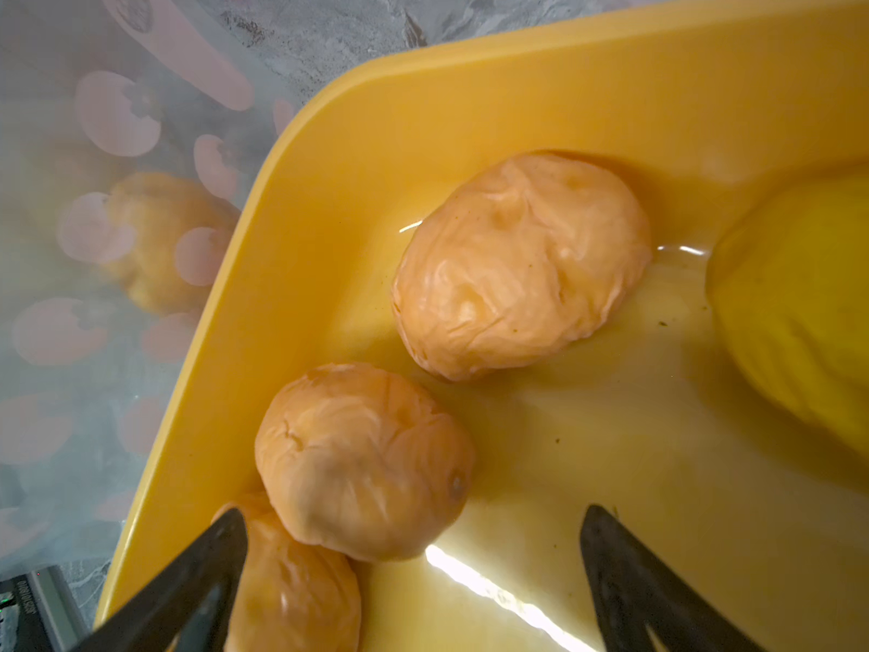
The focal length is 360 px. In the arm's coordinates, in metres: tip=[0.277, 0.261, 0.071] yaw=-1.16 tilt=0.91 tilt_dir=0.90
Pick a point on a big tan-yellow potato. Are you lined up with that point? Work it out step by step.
Big tan-yellow potato: at (297, 601)
Where the gripper would land if lowered straight down: (447, 519)
Error right in the image: about -0.056 m
Error up in the image: about -0.028 m
Image right, in the arm's axes = (cos(yaw), sin(yaw)) = (cos(-1.16), sin(-1.16)) = (0.399, -0.917)
Image up, in the arm's axes = (-sin(yaw), cos(yaw)) = (0.917, 0.399)
Move = error right * image right + error up * image up = -0.056 * (0.399, -0.917) + (-0.028) * (0.917, 0.399) = (-0.048, 0.040) m
Goal = tip + move = (0.277, 0.261) + (-0.048, 0.040) = (0.229, 0.301) m
Length of the move = sqrt((-0.048)^2 + 0.040^2) = 0.062 m
Lined up (within 0.02 m)? 0.062 >= 0.02, so no
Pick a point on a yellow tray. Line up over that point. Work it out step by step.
Yellow tray: at (714, 98)
Where the gripper would land if lowered straight down: (447, 519)
Error right in the image: about 0.079 m
Error up in the image: about 0.091 m
Image right, in the arm's axes = (cos(yaw), sin(yaw)) = (cos(-1.16), sin(-1.16)) = (0.399, -0.917)
Image up, in the arm's axes = (-sin(yaw), cos(yaw)) = (0.917, 0.399)
Move = error right * image right + error up * image up = 0.079 * (0.399, -0.917) + 0.091 * (0.917, 0.399) = (0.115, -0.036) m
Goal = tip + move = (0.277, 0.261) + (0.115, -0.036) = (0.392, 0.225) m
Length of the move = sqrt(0.115^2 + (-0.036)^2) = 0.121 m
Lined up to begin with (within 0.02 m)? 0.121 >= 0.02, so no
